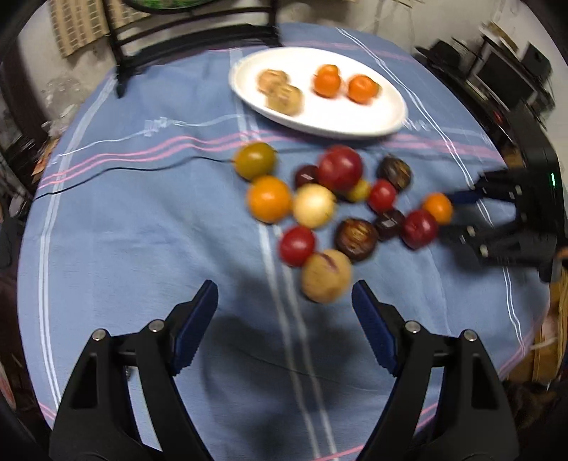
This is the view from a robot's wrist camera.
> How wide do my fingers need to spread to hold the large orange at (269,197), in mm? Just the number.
36
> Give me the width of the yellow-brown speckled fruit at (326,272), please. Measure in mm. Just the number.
37
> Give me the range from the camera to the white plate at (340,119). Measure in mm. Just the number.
256
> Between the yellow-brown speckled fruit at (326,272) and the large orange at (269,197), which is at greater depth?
large orange
